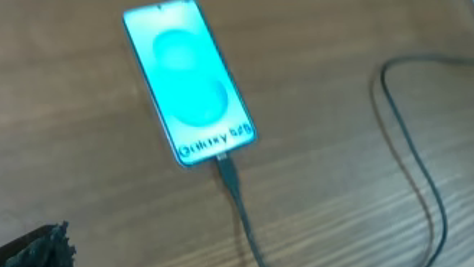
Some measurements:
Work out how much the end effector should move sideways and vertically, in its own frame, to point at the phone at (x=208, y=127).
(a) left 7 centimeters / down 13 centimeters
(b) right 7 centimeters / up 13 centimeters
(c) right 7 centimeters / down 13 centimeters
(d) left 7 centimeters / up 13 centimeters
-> (a) left 7 centimeters / down 13 centimeters
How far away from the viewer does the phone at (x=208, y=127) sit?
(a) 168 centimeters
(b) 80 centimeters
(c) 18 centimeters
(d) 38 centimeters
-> (d) 38 centimeters
